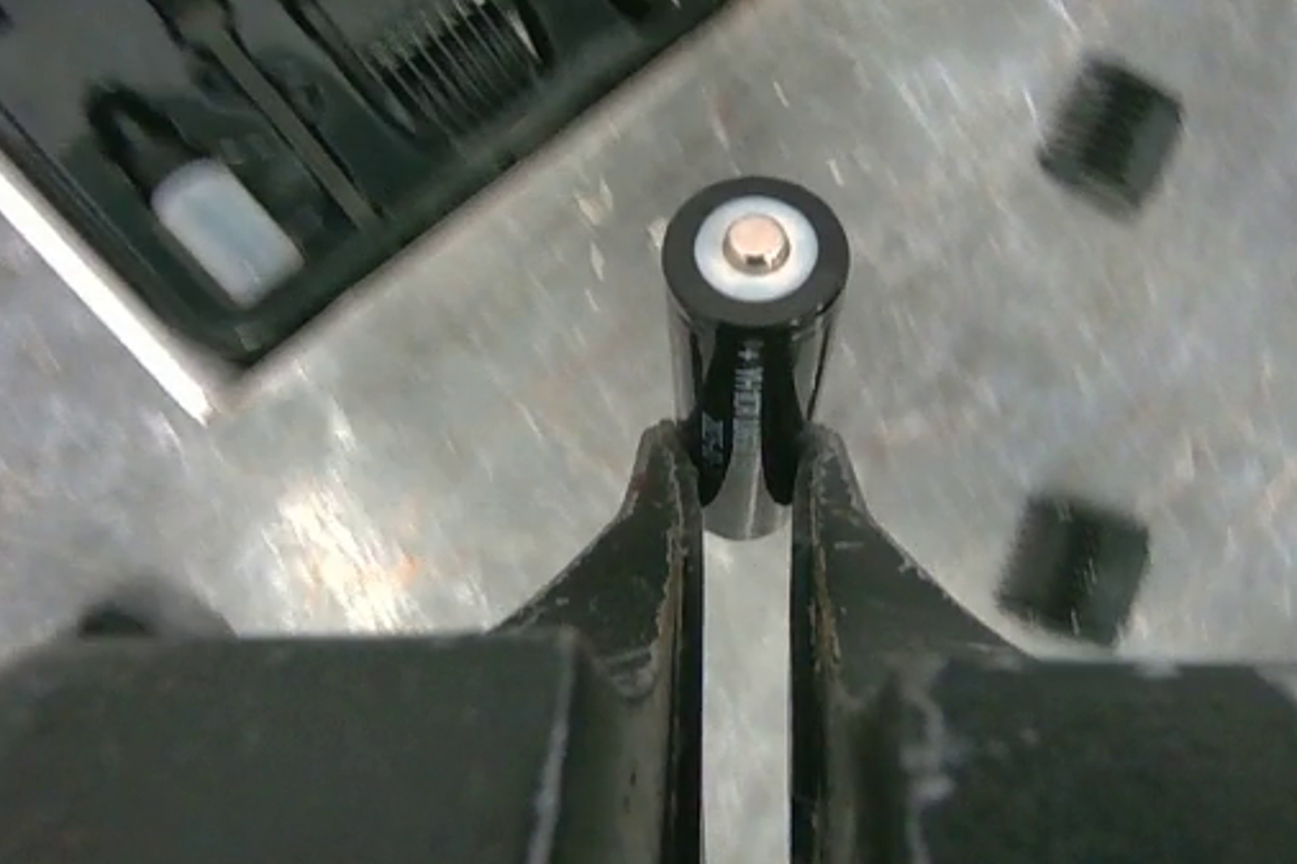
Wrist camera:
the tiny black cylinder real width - 1.7 cm
